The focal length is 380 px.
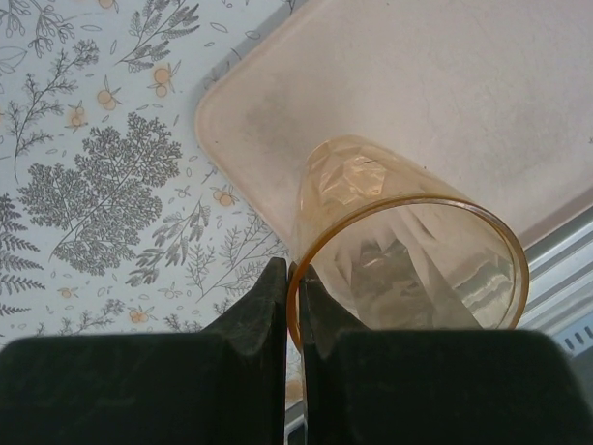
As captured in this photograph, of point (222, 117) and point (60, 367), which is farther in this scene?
point (222, 117)

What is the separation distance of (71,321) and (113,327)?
1.56 inches

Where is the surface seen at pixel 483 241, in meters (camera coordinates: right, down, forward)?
(0.070, 0.007, 0.143)

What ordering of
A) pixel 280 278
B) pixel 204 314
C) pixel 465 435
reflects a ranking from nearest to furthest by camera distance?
pixel 465 435
pixel 280 278
pixel 204 314

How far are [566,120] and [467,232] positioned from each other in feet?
0.763

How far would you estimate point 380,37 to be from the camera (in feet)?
0.913

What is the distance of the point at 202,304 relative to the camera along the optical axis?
0.354 m

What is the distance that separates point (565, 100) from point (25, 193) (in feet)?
1.459

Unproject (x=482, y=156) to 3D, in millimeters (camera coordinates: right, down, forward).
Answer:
(153, -55, 313)

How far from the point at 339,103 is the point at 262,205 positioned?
0.333ft

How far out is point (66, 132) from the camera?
0.293 meters

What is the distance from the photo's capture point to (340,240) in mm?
203

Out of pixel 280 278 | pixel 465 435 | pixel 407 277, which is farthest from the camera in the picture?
pixel 407 277

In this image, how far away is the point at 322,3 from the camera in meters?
0.268

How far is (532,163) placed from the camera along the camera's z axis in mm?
318

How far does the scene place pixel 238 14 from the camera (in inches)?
10.66

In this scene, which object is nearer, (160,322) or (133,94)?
(133,94)

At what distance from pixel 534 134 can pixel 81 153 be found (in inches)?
14.45

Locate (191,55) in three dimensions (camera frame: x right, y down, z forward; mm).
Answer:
(-78, -124, 278)

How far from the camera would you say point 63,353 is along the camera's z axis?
3.3 centimetres

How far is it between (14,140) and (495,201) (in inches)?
15.74

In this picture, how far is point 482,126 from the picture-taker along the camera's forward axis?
0.305 m
